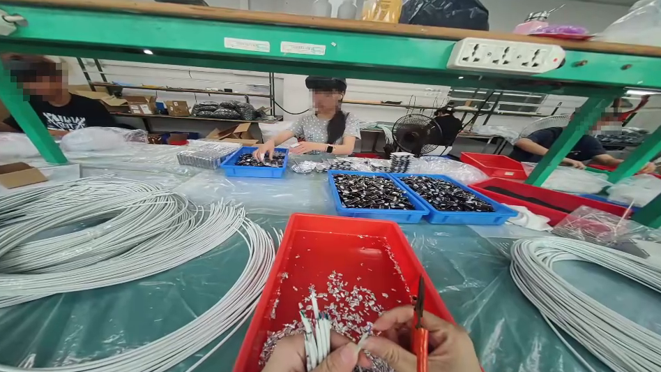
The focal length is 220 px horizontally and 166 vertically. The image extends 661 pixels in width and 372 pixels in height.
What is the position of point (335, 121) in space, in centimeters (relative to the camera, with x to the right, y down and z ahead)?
(2.3, -46.6, 122.2)

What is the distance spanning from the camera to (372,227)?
52.7 centimetres

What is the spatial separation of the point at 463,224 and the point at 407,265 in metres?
0.350

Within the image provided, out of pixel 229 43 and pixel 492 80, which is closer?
pixel 229 43

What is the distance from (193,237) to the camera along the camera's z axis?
0.449 metres

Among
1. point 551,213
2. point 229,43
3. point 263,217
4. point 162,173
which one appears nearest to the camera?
point 229,43

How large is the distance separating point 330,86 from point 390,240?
961 mm

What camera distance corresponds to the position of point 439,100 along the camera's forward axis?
307.4 centimetres

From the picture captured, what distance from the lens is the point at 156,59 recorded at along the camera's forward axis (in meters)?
0.615

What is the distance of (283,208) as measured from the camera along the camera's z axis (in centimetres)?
62.3

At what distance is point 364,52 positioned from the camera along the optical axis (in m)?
0.396

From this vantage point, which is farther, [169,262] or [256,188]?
[256,188]

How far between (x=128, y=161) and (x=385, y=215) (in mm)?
1056

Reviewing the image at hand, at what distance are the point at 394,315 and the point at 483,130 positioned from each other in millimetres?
3813

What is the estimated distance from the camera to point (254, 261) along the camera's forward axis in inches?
15.70

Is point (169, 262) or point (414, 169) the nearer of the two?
point (169, 262)

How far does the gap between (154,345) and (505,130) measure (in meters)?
3.981

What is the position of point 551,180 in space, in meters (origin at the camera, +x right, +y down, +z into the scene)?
(0.966, -0.031, 1.023)

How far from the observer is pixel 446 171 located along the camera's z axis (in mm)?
932

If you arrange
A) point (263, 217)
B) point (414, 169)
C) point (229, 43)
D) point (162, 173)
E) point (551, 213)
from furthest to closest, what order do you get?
point (414, 169) > point (162, 173) > point (551, 213) > point (263, 217) > point (229, 43)

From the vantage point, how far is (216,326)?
0.272 m

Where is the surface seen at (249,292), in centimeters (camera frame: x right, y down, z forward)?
(-13.0, 22.5, 32.8)

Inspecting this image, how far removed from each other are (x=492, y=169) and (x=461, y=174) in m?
0.373
